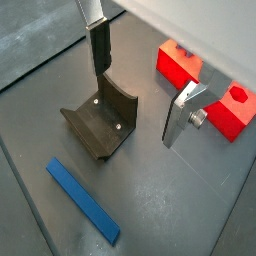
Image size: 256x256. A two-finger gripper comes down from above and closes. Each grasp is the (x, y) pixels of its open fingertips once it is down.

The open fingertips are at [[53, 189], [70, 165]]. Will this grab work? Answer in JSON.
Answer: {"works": false, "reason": "off_balance"}

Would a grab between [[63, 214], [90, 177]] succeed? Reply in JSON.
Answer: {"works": true}

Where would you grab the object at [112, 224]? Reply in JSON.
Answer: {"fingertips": [[74, 214], [91, 188]]}

